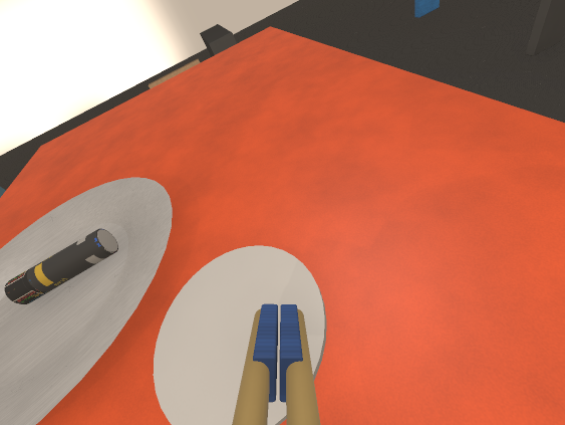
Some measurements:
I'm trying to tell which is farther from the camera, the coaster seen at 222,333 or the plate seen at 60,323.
plate

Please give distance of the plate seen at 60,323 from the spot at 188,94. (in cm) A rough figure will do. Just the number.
35

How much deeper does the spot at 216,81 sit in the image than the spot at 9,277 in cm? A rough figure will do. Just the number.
18

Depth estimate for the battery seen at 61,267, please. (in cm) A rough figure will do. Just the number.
18

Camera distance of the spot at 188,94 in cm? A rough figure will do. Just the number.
41

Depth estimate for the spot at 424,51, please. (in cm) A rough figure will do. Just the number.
159

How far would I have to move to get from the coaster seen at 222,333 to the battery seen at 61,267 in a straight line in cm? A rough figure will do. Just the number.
14

